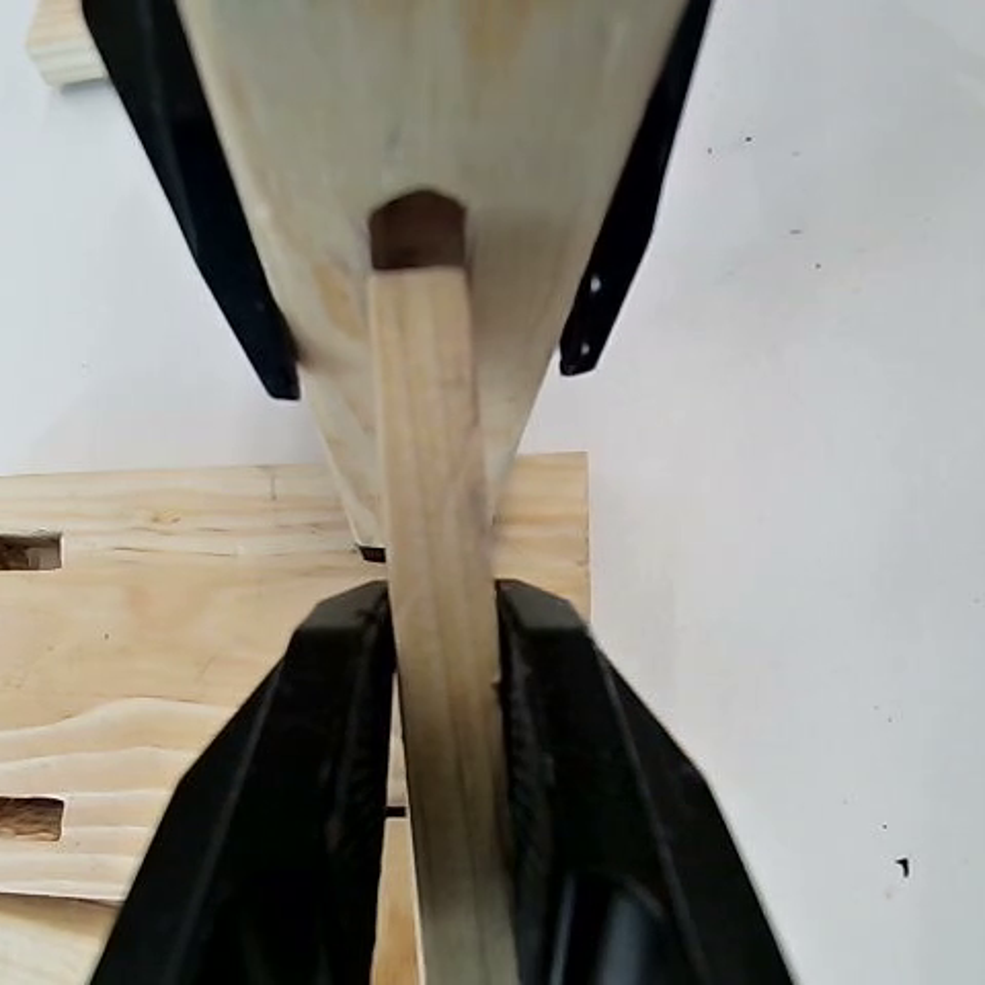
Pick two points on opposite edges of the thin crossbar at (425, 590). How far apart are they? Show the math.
Real size ≈ 1.3 cm
Endpoints: (388, 594), (492, 585)
Size in the image = √((492 - 388)² + (594 - 585)²) = 104 px
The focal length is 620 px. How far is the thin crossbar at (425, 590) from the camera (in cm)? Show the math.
Distance from the camera = focal length × real size / size in the image = 620 × 1.3 / 104 = 7.8 cm
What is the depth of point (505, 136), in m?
0.064
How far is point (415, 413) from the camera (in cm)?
7.9
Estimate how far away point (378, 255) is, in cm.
7.7
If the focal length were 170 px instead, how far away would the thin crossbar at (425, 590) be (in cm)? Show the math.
Distance from the camera = focal length × real size / size in the image = 170 × 1.3 / 104 = 2.1 cm
